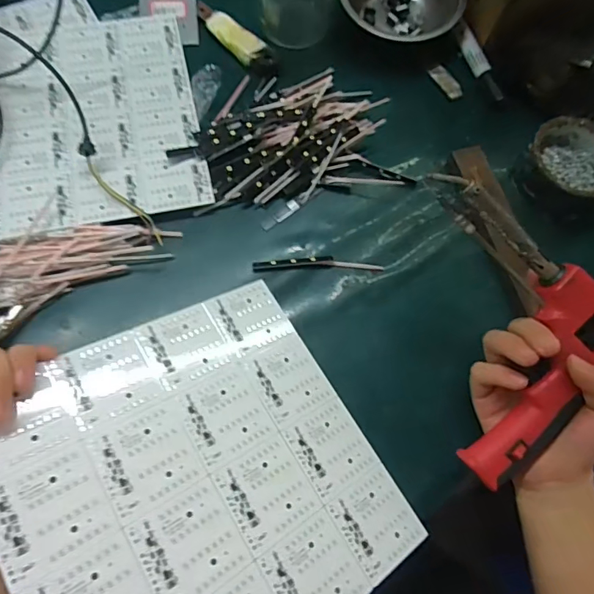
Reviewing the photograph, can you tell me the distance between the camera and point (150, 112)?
0.431 metres

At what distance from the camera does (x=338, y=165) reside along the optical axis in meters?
0.426

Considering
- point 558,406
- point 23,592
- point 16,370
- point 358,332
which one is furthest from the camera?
point 358,332

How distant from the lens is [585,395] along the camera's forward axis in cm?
30.9

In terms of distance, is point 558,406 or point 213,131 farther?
point 213,131

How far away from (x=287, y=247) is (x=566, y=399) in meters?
0.239

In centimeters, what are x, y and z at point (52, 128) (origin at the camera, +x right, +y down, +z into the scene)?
(-21.9, -15.1, 41.8)

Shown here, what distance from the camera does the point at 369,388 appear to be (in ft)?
1.207

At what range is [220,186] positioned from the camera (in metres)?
0.408

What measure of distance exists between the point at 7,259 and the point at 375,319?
296mm

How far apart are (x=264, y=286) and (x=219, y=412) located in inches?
4.50

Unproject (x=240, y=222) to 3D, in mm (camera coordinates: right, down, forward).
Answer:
(-50, -66, 414)

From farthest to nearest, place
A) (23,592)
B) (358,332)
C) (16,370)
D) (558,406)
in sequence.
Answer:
(358,332) > (558,406) > (16,370) > (23,592)

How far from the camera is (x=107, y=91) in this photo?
0.435 metres

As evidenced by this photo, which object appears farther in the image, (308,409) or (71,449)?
(308,409)

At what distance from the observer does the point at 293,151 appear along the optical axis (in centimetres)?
41.2

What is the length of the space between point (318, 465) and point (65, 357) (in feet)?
0.607

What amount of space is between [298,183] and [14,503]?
0.312 metres

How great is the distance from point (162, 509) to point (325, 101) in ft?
1.226

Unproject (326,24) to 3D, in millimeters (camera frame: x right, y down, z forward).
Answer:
(30, -285, 489)

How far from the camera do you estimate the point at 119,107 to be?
1.414 feet

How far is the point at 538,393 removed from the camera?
12.29 inches

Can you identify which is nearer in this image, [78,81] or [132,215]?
[132,215]
